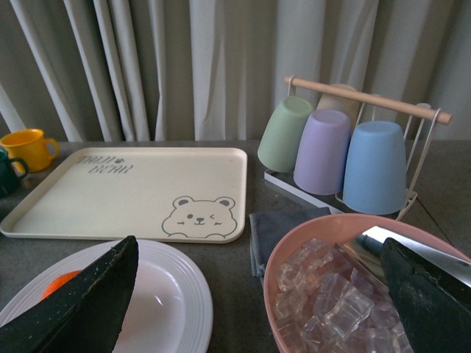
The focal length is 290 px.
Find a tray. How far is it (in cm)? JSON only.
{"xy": [174, 194], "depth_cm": 51.6}
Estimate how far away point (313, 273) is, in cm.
28.9
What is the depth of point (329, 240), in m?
0.314
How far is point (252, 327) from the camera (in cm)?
31.4
